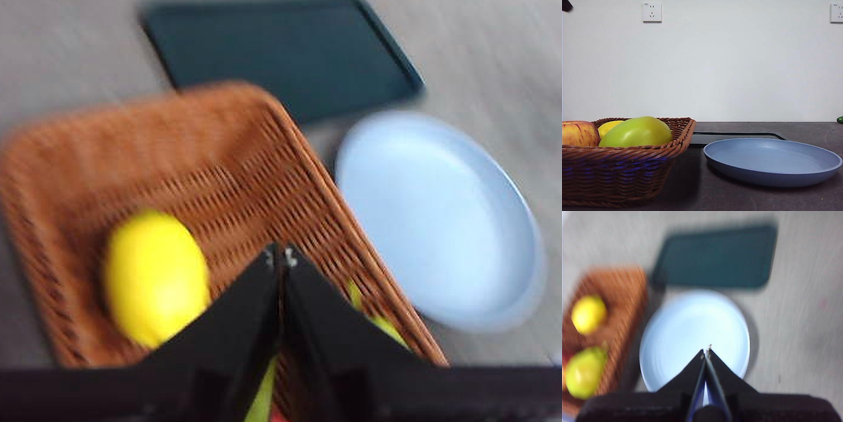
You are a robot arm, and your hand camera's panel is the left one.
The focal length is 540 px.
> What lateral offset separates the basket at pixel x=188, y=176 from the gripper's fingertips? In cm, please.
6.9 cm to the left
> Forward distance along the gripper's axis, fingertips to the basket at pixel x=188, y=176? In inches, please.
about 10.1 in
